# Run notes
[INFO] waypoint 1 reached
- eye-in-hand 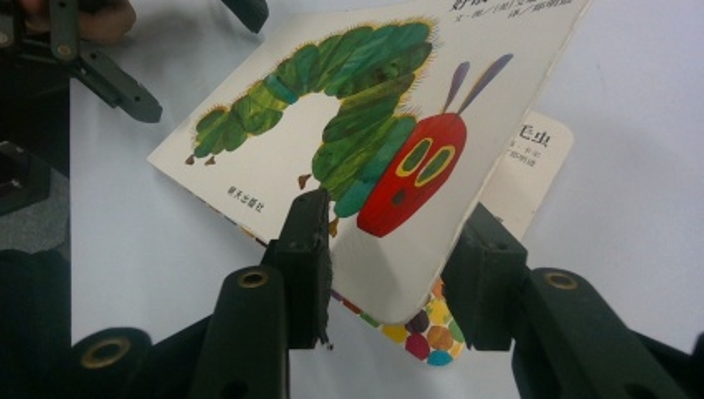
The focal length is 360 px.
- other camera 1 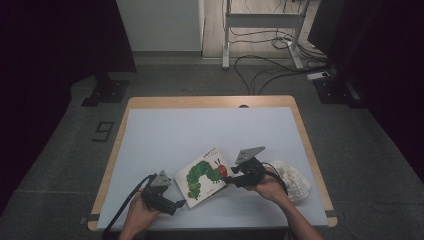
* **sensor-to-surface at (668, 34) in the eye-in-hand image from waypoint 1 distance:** 20 cm.
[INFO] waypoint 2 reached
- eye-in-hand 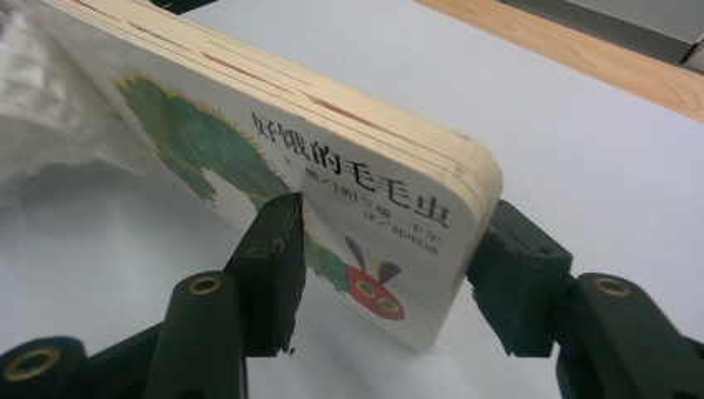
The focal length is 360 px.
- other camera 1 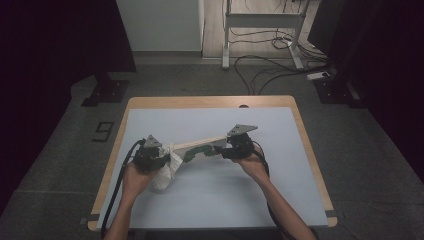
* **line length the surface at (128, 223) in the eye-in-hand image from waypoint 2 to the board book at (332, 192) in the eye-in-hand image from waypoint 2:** 19 cm.
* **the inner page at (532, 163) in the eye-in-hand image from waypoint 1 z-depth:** 17 cm.
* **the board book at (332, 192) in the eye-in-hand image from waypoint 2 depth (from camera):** 9 cm.
